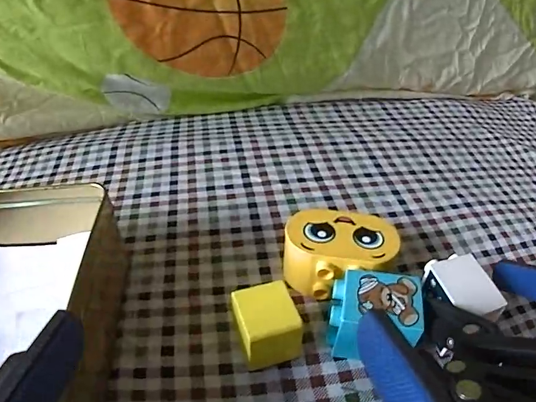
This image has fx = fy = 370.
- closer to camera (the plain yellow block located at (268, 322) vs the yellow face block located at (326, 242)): The plain yellow block.
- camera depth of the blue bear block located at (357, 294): 15.5 centimetres.
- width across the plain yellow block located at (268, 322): 2.6 centimetres.
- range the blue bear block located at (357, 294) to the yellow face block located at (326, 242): 3.6 centimetres.
